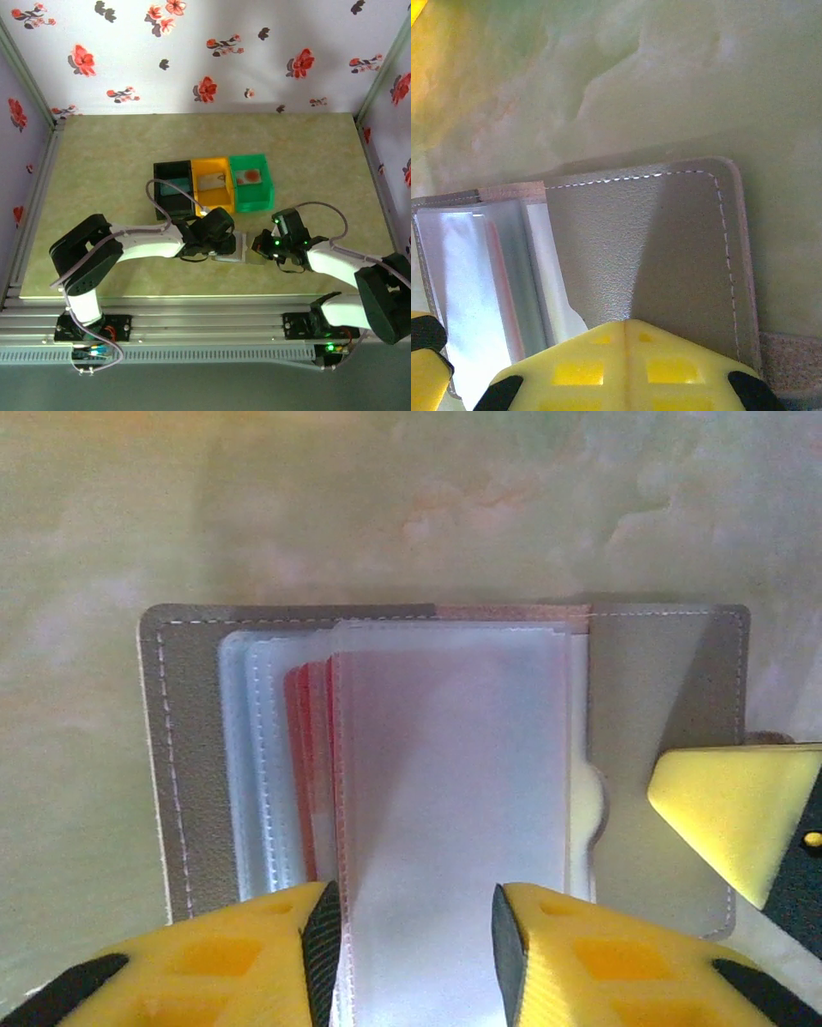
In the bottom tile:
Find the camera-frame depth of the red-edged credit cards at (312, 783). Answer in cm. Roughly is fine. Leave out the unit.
9
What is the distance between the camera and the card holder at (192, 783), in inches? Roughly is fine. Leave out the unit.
4
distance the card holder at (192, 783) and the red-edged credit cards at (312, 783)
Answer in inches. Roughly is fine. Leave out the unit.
1
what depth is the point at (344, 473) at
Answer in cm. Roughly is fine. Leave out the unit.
10
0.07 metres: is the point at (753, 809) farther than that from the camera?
Yep.
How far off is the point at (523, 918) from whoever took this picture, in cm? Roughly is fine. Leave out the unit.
8
